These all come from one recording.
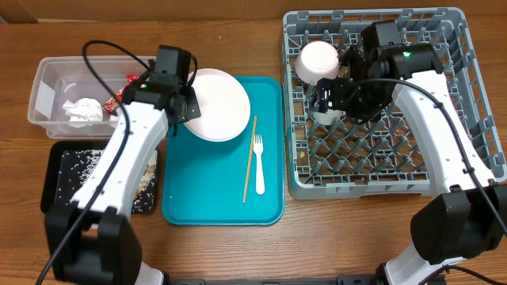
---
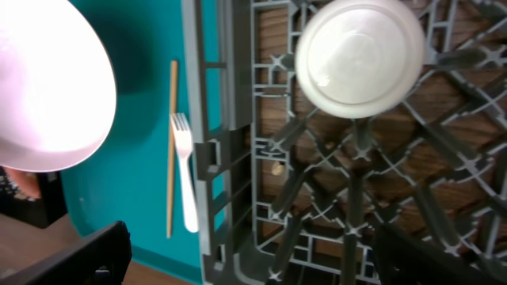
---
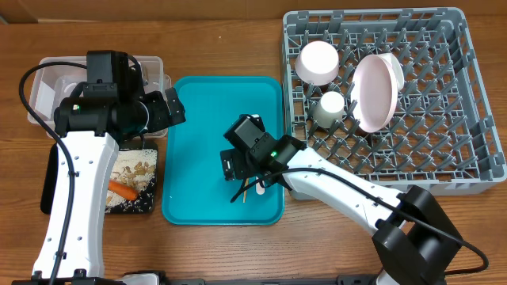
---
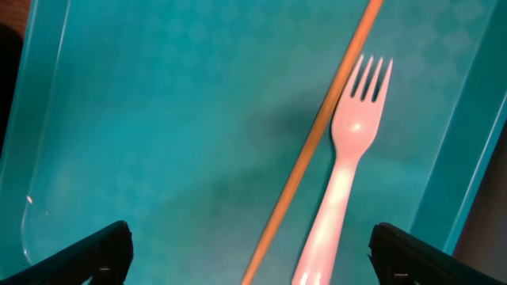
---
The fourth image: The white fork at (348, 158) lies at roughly 14.9 centimeters from the camera.
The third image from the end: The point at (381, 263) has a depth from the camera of 9.0 centimeters.
